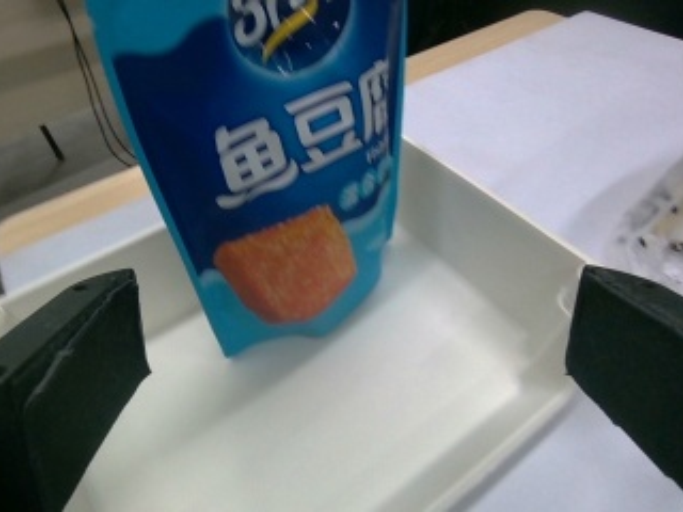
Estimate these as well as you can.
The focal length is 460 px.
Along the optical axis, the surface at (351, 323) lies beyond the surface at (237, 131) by 122 mm.
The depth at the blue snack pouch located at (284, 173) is 232 mm.
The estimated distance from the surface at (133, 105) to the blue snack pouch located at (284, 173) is 83 mm.
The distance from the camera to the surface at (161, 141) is 182 mm.
